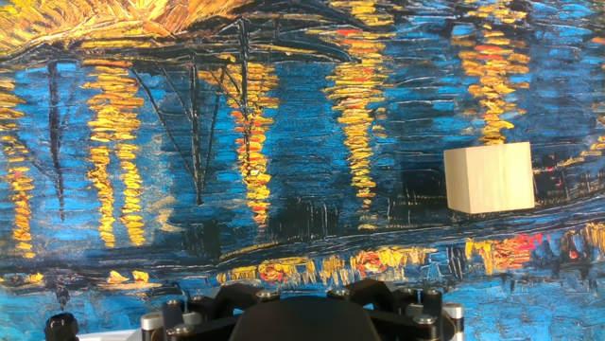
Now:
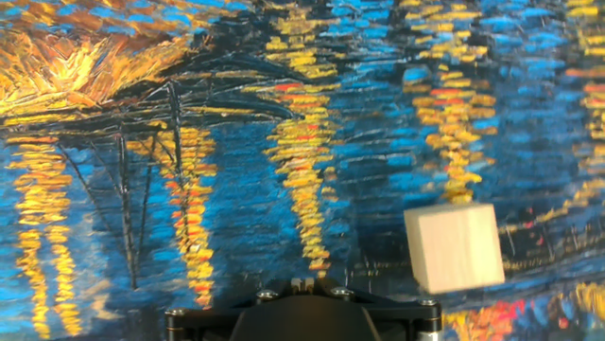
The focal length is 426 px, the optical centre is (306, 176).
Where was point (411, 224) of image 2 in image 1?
[451, 161]
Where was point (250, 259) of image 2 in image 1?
[304, 185]
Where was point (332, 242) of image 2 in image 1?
[379, 173]
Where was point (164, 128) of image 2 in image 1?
[232, 61]
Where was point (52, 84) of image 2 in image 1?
[129, 13]
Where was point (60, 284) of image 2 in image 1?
[126, 198]
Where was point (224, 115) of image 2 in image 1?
[288, 53]
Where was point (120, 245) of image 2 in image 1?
[187, 165]
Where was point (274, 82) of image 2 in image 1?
[336, 27]
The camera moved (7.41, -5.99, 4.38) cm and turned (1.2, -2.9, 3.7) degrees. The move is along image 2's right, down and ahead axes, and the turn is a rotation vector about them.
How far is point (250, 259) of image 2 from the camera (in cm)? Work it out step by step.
Match in image 1: (304, 185)
Lens distortion: small
Corrected for the turn = (304, 185) rotated by (-1.2, 2.9, -3.7) degrees = (326, 193)
Shift in x = 326 - 250 = 76 px
Pixels from centre = 326 - 306 = 20 px
Depth = (focal length * move right - pixels from centre * move ahead) / shift = (426 * 7.41 - 20 * 4.38) / 76 = (3156.66 - 87.6) / 76 = 3069.06 / 76 = 40.4 cm
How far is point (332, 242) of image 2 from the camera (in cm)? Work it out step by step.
Match in image 1: (379, 173)
Lens distortion: small
Corrected for the turn = (379, 173) rotated by (-1.2, 2.9, -3.7) degrees = (401, 176)
Shift in x = 401 - 332 = 69 px
Pixels from centre = 401 - 306 = 95 px
Depth = (focal length * move right - pixels from centre * move ahead) / shift = (426 * 7.41 - 95 * 4.38) / 69 = (3156.66 - 416.1) / 69 = 2740.56 / 69 = 39.7 cm
